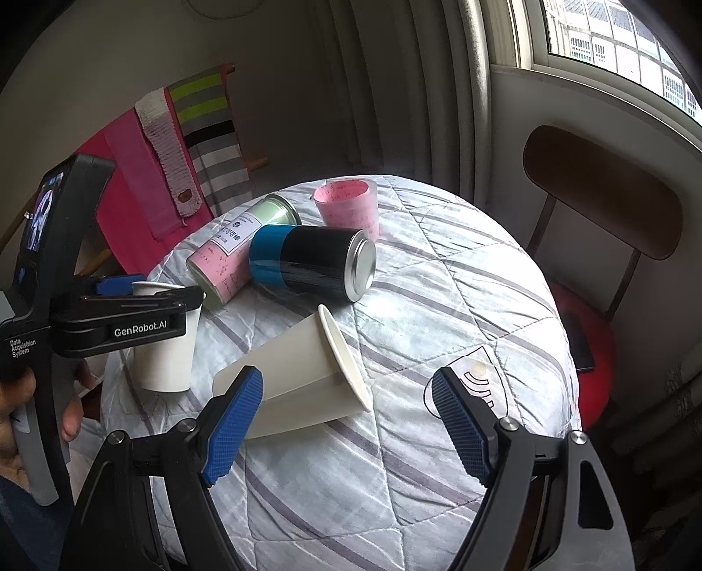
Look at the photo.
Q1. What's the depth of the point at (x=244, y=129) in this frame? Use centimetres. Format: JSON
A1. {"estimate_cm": 108.2}

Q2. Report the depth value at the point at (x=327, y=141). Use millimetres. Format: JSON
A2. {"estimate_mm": 1308}

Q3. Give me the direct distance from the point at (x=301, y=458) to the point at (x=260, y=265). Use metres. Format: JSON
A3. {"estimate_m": 0.177}

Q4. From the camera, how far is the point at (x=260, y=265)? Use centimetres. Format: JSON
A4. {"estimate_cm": 25.4}

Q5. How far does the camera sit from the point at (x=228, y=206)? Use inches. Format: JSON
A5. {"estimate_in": 39.6}

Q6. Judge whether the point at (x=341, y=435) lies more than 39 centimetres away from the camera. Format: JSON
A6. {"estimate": false}

